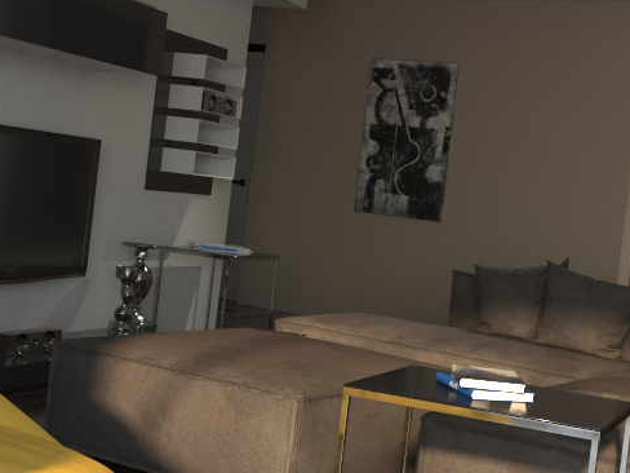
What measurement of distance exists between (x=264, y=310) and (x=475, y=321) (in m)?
3.69

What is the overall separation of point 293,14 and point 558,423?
706 cm

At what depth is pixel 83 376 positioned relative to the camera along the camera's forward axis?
390 centimetres

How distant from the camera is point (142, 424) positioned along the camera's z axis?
3721 mm

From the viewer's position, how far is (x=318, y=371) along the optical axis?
371 cm

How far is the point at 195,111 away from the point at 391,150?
2226 mm

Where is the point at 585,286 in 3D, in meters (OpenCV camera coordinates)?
(1.21, 0.22, 4.98)

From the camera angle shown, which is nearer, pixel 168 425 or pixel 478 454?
pixel 478 454

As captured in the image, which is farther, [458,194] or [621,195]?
[458,194]

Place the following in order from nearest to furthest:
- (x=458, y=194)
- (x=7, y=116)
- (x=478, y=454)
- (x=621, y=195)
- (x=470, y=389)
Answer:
1. (x=470, y=389)
2. (x=478, y=454)
3. (x=7, y=116)
4. (x=621, y=195)
5. (x=458, y=194)

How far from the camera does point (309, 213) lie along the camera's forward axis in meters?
8.94

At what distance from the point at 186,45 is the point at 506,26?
2.52 m

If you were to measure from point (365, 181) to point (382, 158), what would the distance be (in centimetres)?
23

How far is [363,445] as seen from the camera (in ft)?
12.1

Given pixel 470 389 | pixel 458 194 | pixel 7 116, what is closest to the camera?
pixel 470 389

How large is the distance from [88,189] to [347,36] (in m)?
3.52

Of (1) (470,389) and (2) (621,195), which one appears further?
(2) (621,195)

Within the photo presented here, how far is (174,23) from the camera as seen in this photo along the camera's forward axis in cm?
656

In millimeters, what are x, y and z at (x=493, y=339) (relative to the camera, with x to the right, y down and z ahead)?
(788, 453, 4960)

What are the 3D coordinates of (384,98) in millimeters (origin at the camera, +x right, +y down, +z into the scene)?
(525, -1037, 8554)

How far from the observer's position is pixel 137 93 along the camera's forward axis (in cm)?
633

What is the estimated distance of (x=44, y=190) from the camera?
5535 mm

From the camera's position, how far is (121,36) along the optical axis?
18.0 feet
